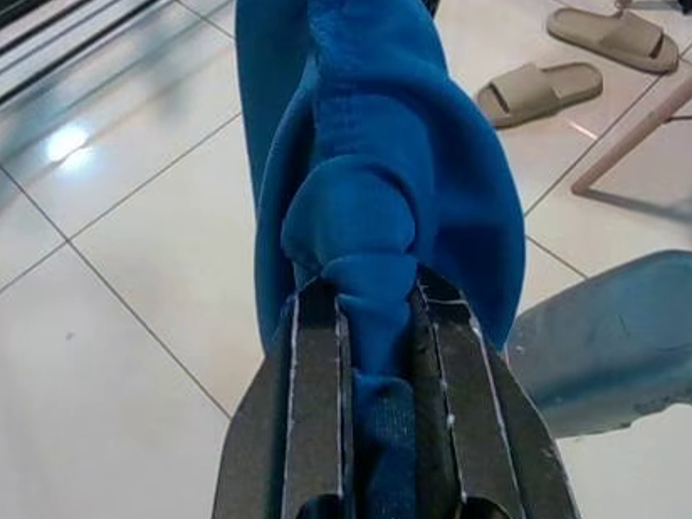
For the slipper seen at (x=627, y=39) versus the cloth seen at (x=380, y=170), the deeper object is the slipper.
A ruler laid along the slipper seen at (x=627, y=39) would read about 243 mm.
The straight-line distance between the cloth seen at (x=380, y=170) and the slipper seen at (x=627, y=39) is 1384 mm.
